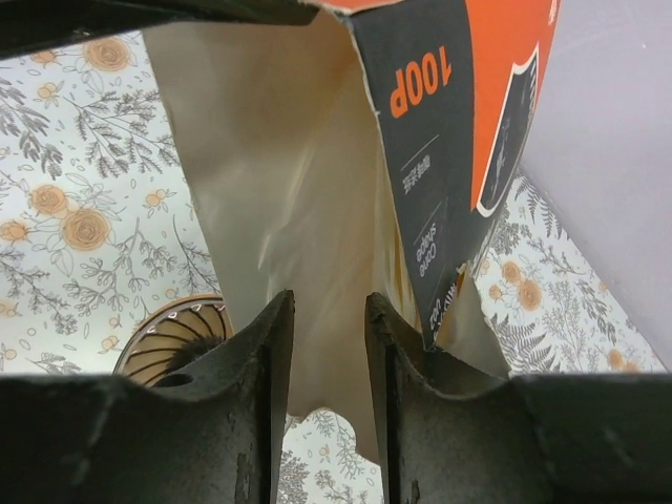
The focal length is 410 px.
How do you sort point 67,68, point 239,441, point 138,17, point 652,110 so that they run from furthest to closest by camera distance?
point 652,110 > point 67,68 > point 138,17 > point 239,441

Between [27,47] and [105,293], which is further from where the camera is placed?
[105,293]

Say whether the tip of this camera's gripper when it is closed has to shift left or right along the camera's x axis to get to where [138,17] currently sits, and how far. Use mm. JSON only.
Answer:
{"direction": "left", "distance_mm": 39}

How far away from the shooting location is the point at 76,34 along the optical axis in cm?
8.4

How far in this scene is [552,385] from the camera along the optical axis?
0.110 ft

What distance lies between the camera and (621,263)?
570 mm

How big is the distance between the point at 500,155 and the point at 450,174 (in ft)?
0.141

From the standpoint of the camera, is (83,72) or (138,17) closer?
(138,17)

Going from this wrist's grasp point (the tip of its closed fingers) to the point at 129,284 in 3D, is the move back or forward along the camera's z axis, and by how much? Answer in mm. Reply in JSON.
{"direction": "forward", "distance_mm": 236}

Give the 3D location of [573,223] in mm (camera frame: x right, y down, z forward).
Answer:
(341, -43, 582)

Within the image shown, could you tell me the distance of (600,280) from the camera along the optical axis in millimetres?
599

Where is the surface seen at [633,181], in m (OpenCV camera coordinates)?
(0.357, -0.086, 0.485)

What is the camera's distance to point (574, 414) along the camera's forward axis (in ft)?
0.105

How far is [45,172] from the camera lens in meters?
0.376

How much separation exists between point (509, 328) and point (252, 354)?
50.8 centimetres

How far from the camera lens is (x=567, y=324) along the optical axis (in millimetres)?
564

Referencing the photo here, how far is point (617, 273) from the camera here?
0.586m

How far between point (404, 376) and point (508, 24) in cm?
9.8

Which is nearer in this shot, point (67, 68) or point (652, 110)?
point (67, 68)

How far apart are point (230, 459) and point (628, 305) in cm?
70.6

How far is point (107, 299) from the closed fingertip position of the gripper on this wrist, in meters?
0.309

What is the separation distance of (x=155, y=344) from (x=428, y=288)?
205 mm

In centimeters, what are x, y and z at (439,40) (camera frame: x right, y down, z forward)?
(2.2, -4.4, 8.4)

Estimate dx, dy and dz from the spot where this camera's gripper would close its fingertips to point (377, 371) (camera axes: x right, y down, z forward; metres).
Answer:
(0.014, 0.014, -0.039)

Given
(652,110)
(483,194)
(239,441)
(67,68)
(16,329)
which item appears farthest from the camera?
(652,110)

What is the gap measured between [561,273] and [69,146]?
2.012 feet

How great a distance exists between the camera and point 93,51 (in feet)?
1.332
